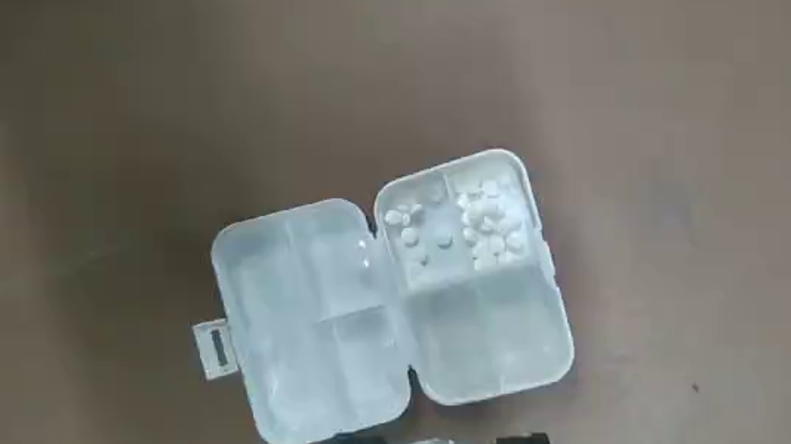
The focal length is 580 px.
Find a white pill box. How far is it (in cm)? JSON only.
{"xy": [335, 305], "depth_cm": 27.4}
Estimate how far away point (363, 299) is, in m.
0.273
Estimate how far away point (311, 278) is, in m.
0.273
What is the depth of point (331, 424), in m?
0.272
